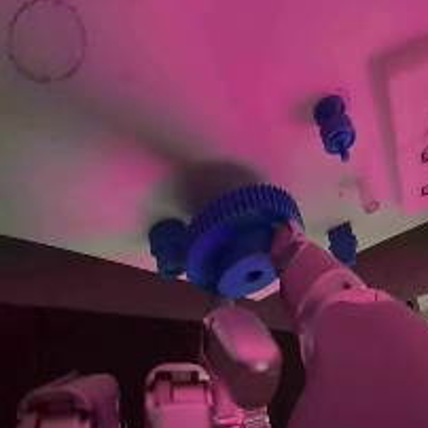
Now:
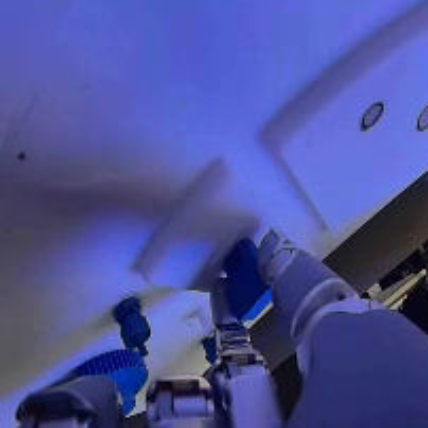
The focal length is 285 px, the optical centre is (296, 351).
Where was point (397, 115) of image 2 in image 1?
out of view
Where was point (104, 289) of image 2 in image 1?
[341, 56]
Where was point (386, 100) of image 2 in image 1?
out of view
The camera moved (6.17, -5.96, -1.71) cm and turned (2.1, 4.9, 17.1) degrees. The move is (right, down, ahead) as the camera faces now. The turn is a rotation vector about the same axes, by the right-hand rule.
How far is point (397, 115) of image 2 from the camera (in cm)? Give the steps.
Match in image 1: out of view, so can't triangulate
Depth by eye ≈ 11.2 cm
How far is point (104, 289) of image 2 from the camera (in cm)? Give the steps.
Match in image 1: (341, 56)
Lens distortion: too large to triangulate
Depth by eye ≈ 9.9 cm
